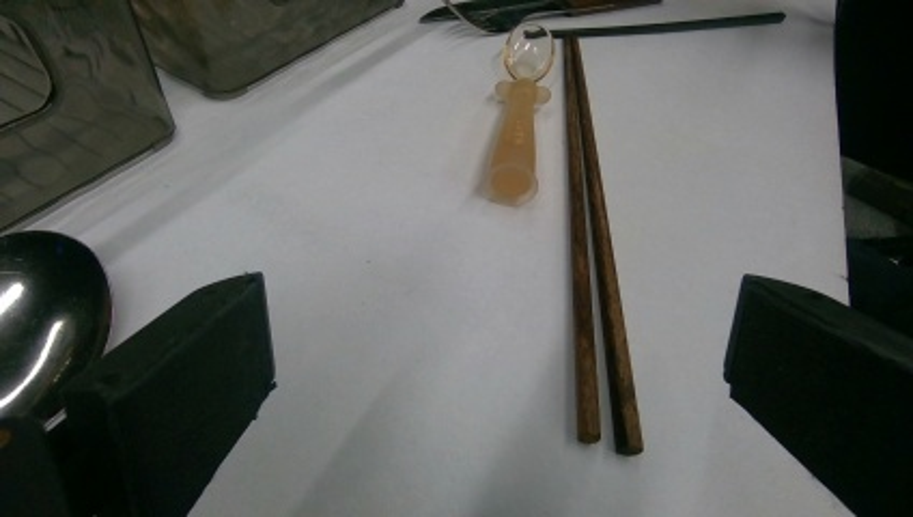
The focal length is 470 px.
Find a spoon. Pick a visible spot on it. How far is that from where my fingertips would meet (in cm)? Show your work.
Where the fingertips would meet: at (496, 289), depth: about 11.4 cm
Spoon: at (54, 294), depth: about 12.0 cm
Ahead = object depth - fingertip depth = 12.0 - 11.4 = 0.6 cm
Right of the fingertips: about -11.4 cm
Down from the fingertips: about 0.2 cm
Straight-line distance = sqrt(ahead^2 + right^2 + down^2) = sqrt(0.6^2 + (-11.4)^2 + 0.2^2) = 11.4 cm
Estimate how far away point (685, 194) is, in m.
0.21
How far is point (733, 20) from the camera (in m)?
0.35
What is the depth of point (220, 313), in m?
0.07
